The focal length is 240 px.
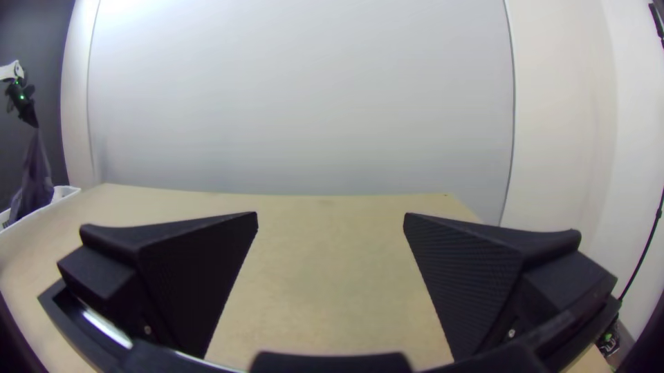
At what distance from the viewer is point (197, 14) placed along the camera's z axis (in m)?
0.587

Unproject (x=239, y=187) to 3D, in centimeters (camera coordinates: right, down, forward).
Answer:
(-29.3, 9.2, 70.8)

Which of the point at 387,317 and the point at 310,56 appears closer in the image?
the point at 387,317

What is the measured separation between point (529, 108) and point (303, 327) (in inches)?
34.12

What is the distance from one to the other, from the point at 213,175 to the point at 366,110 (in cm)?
52.0

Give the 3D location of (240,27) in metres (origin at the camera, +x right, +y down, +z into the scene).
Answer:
(-0.277, -0.393, 0.598)

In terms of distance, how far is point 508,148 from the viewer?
0.635 meters

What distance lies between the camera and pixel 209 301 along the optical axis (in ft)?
0.204

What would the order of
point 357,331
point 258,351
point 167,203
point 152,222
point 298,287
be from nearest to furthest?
point 258,351 < point 357,331 < point 298,287 < point 152,222 < point 167,203

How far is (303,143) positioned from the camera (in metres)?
0.667

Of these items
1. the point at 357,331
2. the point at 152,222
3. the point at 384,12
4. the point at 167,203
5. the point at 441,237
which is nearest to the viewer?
the point at 441,237

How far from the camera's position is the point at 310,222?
1.402ft

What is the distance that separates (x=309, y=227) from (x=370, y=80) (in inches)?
16.61

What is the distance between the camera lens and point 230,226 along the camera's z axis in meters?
0.081

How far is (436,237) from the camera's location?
0.078m

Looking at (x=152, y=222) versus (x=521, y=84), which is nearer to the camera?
(x=152, y=222)

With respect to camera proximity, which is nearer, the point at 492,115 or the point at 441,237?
the point at 441,237

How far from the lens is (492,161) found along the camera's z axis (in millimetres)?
648

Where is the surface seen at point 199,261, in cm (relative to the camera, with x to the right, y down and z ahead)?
(-4.1, 3.2, 6.0)

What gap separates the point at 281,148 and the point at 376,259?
1.485ft

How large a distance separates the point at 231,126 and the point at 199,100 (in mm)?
145

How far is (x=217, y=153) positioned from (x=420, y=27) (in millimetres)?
724

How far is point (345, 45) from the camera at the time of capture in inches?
23.71
